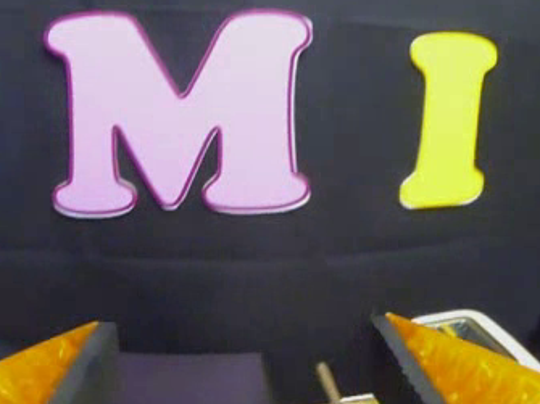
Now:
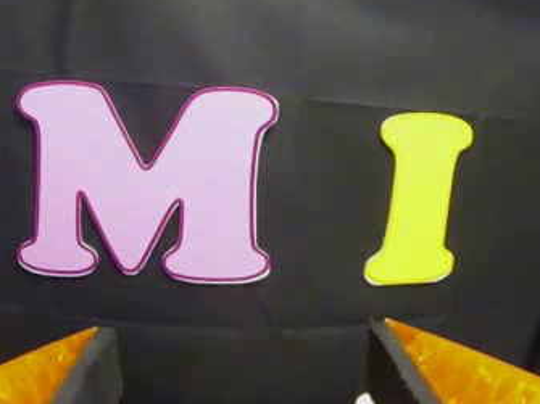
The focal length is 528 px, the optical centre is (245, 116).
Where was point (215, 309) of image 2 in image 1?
[258, 240]
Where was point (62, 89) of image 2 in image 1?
[90, 21]
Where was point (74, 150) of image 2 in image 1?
[107, 83]
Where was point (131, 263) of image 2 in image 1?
[171, 197]
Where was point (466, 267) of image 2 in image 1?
[495, 189]
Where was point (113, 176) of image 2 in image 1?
[149, 107]
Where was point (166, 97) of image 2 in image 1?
[199, 23]
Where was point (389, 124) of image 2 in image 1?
[418, 44]
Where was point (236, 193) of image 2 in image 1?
[274, 118]
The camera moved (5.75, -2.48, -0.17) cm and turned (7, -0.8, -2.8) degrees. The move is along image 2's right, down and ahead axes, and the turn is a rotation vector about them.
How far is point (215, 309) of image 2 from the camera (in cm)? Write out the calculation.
Same point in image 1: (258, 240)
Lens distortion: too large to triangulate
Depth by eye ≈ 67.6 cm
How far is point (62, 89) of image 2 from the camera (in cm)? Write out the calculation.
Same point in image 1: (90, 21)
Lens distortion: too large to triangulate
Depth by eye ≈ 66.3 cm
